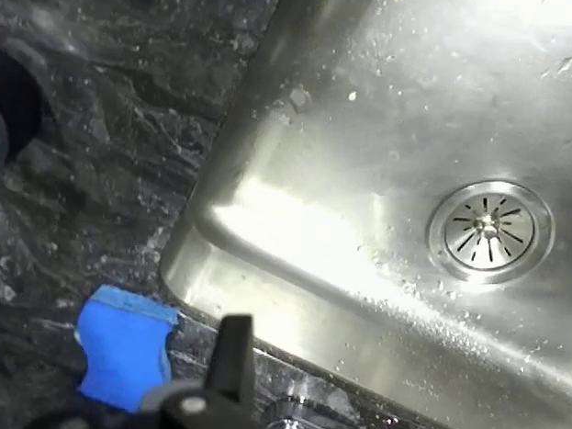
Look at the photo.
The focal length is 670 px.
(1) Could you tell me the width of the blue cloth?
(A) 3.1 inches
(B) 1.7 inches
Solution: (A) 3.1 inches
